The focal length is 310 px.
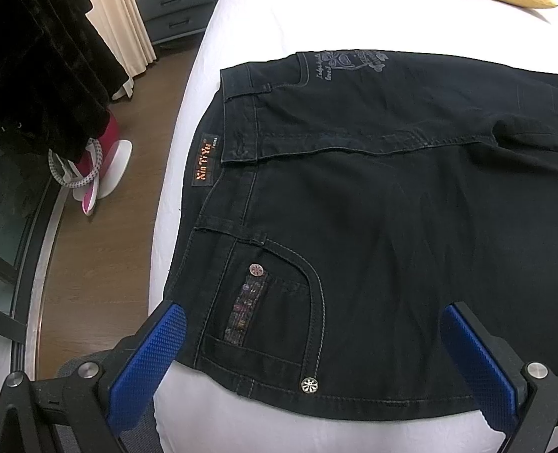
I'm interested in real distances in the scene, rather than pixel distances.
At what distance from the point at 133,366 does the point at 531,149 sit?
39.9 cm

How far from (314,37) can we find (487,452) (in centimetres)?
68.0

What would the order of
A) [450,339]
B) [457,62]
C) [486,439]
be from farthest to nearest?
[457,62], [486,439], [450,339]

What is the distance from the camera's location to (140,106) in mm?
1637

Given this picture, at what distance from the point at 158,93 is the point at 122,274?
1.159m

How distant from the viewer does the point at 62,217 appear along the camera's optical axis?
129.9 cm

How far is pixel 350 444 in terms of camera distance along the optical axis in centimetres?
20.1

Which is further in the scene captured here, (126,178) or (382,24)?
(126,178)

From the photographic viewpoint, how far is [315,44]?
1.631ft

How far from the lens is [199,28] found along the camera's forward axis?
1706mm

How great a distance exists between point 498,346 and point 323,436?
194mm

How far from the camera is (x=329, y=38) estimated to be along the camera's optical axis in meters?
0.509

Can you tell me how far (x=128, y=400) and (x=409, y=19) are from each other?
0.789 metres

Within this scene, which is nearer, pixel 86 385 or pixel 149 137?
pixel 86 385

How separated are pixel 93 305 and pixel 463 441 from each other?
1271mm

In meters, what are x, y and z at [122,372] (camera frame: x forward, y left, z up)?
(0.070, 0.044, -0.040)

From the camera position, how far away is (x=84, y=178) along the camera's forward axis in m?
1.175

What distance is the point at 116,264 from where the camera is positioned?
113.1 centimetres

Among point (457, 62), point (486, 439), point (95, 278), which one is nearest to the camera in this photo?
point (486, 439)

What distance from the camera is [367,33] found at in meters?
0.511

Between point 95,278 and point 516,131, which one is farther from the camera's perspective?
point 95,278

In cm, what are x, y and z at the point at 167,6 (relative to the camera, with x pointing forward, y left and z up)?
(150.9, 77.1, 138.5)

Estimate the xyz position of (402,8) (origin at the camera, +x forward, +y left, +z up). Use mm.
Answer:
(587, -293, 554)
